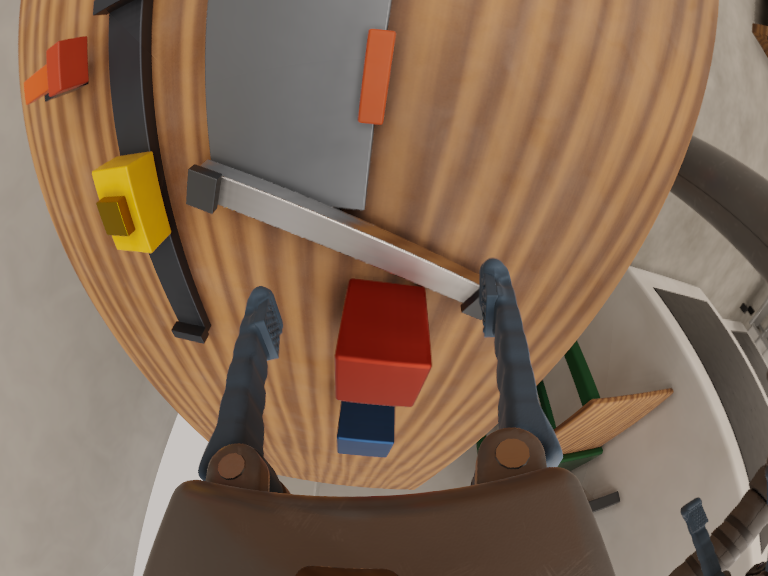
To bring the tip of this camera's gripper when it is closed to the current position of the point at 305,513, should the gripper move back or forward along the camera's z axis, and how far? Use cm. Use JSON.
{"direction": "back", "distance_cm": 13.2}

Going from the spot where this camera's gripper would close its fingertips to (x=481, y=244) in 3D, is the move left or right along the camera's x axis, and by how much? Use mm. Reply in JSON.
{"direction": "right", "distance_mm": 97}

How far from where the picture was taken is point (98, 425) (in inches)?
55.60

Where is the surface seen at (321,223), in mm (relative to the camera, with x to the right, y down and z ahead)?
(-50, -52, 227)

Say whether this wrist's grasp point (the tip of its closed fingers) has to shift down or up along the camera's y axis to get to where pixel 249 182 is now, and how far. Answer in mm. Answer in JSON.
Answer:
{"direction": "up", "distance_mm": 88}

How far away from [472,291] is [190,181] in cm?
27.0

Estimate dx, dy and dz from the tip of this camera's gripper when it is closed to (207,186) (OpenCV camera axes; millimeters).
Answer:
(-133, -83, 13)

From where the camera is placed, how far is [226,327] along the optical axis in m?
0.366

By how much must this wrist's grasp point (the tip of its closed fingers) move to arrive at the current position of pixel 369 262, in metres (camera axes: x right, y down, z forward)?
(-0.008, -0.026, 0.080)

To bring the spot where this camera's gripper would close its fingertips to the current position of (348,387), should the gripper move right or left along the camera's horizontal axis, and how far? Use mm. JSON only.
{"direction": "left", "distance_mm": 28}

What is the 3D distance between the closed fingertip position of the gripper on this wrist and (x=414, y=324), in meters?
0.093

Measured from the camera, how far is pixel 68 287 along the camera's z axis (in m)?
1.206

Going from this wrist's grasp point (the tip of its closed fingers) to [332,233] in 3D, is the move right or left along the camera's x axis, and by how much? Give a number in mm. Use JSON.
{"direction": "left", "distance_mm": 38}

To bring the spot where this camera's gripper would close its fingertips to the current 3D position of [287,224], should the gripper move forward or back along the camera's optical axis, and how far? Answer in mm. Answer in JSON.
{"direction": "forward", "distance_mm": 52}

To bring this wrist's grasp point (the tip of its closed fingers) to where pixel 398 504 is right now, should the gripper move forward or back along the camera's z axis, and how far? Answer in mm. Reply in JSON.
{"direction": "back", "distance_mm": 130}

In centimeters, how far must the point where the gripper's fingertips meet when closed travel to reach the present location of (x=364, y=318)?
8.5

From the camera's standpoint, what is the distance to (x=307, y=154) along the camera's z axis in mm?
205

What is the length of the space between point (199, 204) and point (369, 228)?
0.147m

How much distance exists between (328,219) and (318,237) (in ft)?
0.069

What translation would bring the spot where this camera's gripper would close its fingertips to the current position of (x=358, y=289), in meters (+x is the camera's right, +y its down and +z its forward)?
(-0.020, -0.002, 0.108)
